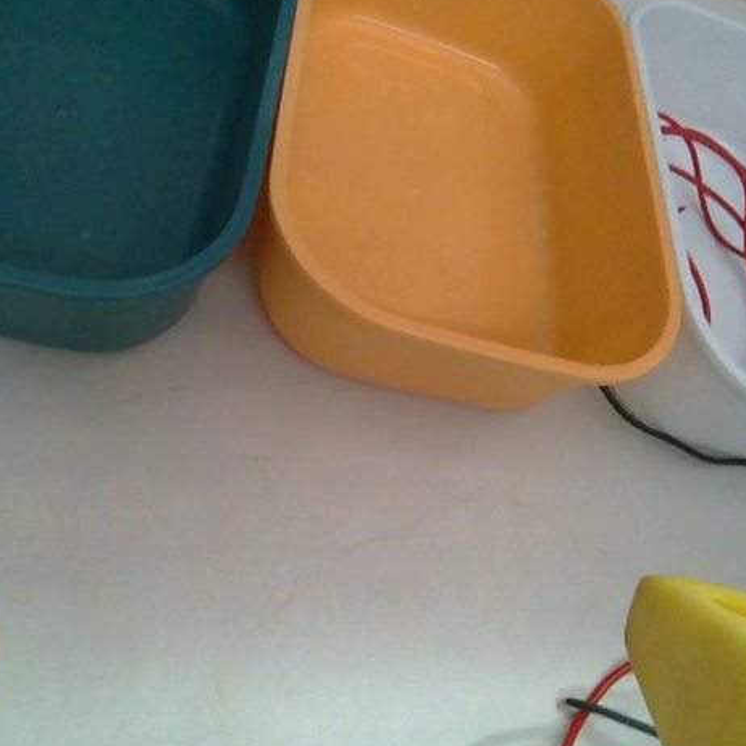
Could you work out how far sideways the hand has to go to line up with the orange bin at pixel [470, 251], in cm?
8.0 cm to the right.
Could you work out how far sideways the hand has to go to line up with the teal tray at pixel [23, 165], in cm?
11.4 cm to the left.
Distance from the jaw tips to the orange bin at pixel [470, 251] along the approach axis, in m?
Roughly 0.232 m.
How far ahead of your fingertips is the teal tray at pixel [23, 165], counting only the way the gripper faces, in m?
Roughly 0.196 m.
